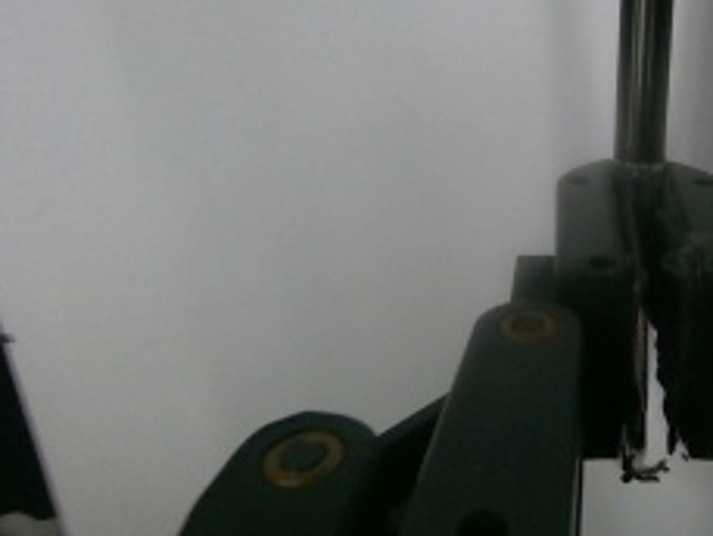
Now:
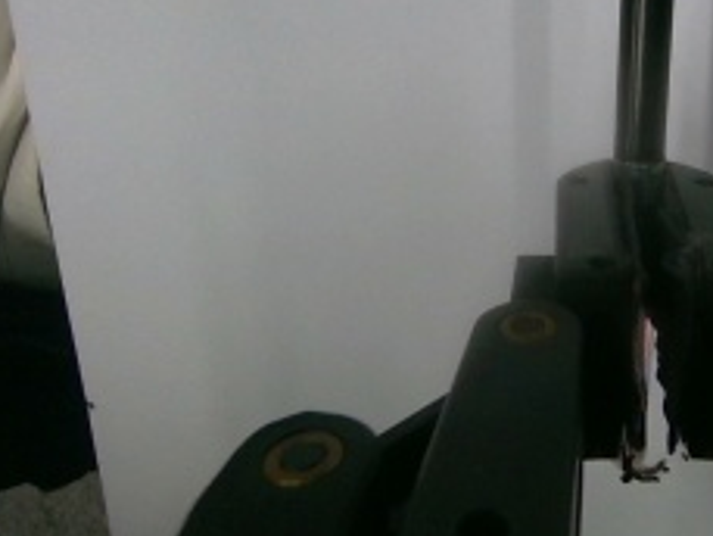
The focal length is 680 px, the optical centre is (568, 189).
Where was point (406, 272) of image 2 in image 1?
[341, 73]
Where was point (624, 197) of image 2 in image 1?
on the gripper
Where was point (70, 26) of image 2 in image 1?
out of view
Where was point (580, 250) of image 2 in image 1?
on the gripper
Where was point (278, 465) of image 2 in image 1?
on the gripper
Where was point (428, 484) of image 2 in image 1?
on the gripper
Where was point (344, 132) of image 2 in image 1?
out of view
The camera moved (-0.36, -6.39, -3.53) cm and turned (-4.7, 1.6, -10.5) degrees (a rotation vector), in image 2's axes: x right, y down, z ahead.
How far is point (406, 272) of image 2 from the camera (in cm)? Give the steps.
Same point in image 1: (341, 73)
Lens distortion: small
With the camera's turn undone = (341, 73) rotated by (4.7, -1.6, 10.5) degrees = (346, -29)
Parallax in y = -29 - 272 = -301 px
Pixels from centre = -29 - 189 = -218 px
Depth = (focal length * move down - pixels from centre * move ahead) / parallax = (680 * (-6.39) - (-218) * (-3.53)) / (-301) = (-4345.2 - 769.54) / (-301) = -5114.74 / (-301) = 17.0 cm
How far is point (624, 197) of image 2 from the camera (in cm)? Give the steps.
Same point in image 1: it moves with the camera, so can't triangulate
Depth ~ 9.1 cm
